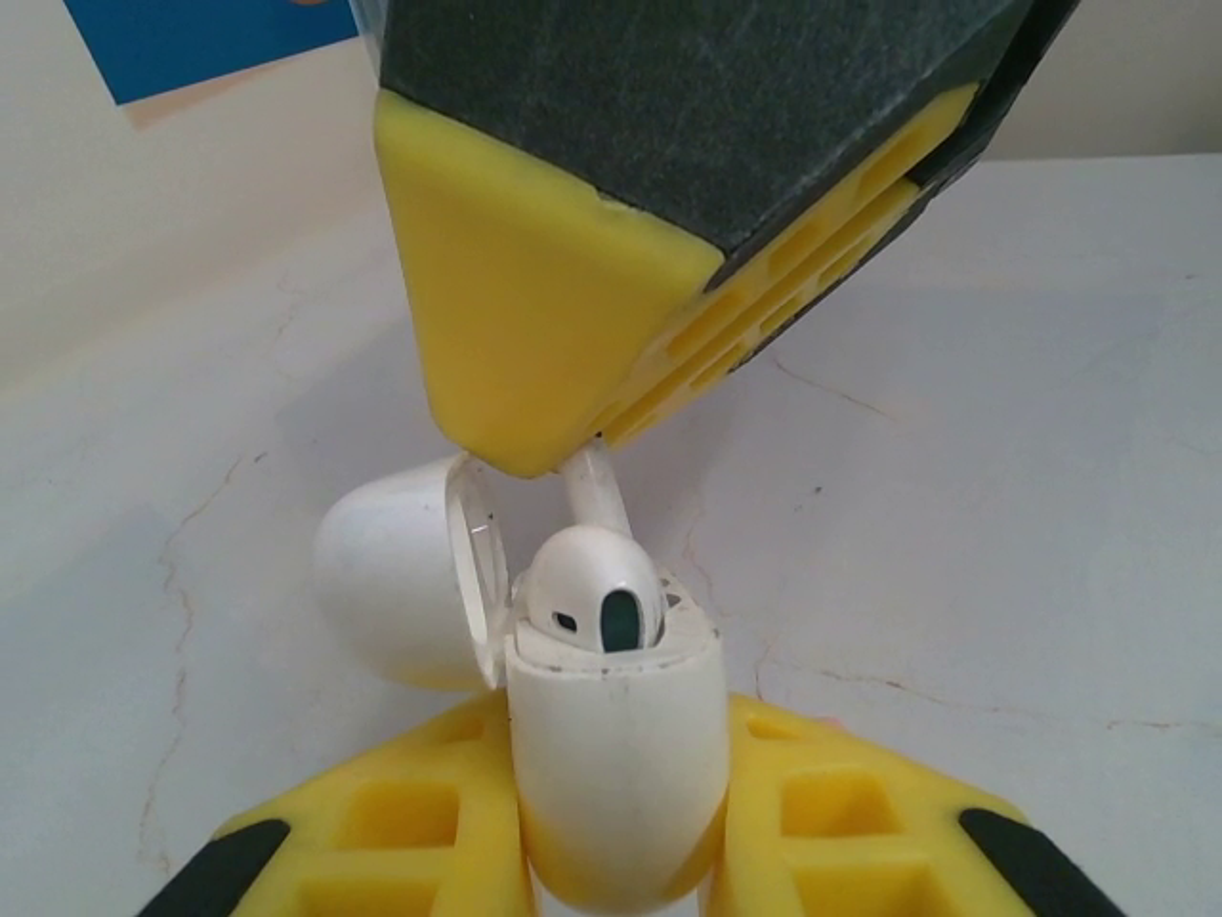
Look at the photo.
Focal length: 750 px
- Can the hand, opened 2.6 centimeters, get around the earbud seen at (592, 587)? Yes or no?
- Yes.
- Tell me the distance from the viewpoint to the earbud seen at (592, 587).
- 2.6 inches.
